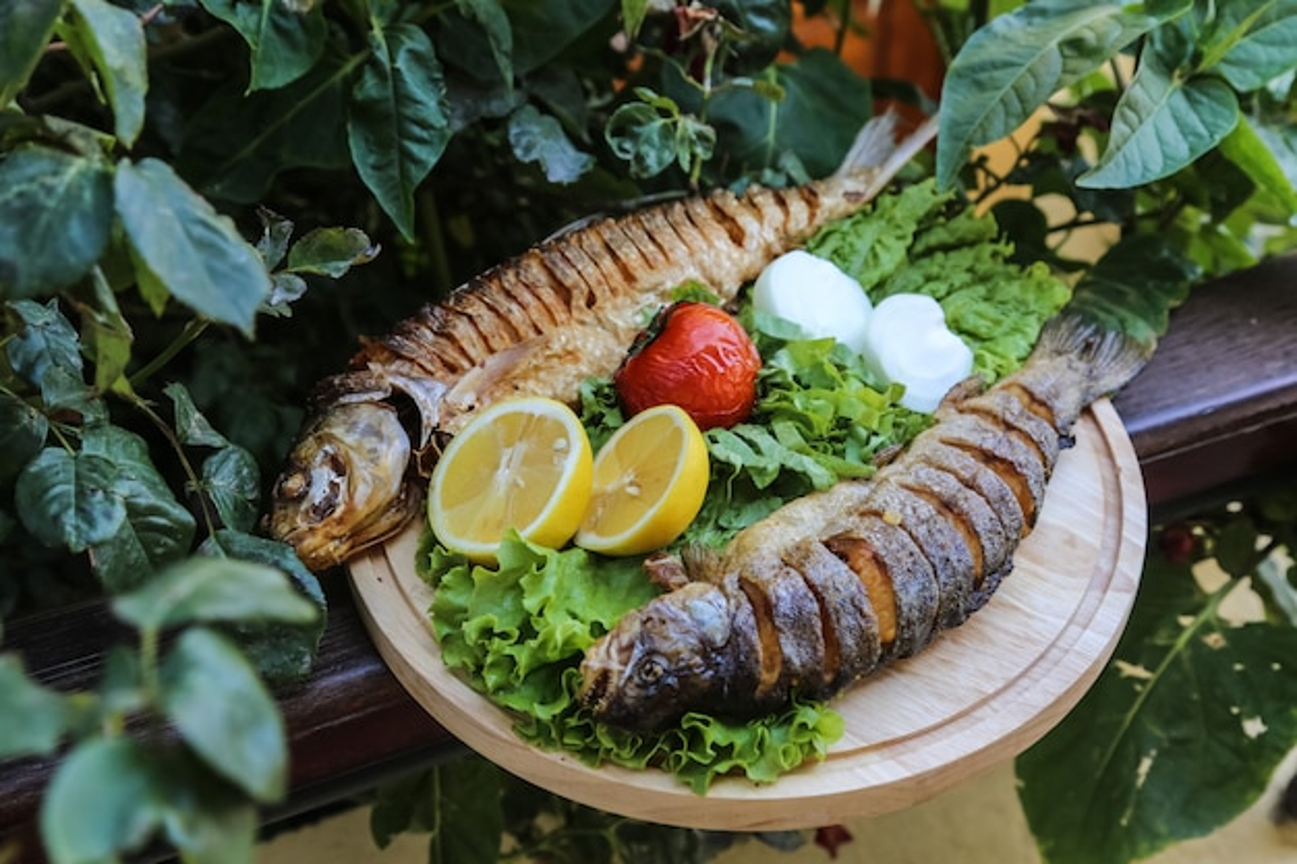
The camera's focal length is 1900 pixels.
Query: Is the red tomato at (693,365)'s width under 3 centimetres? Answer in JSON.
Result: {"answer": false}
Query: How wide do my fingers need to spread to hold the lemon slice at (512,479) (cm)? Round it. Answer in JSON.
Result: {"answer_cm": 6}
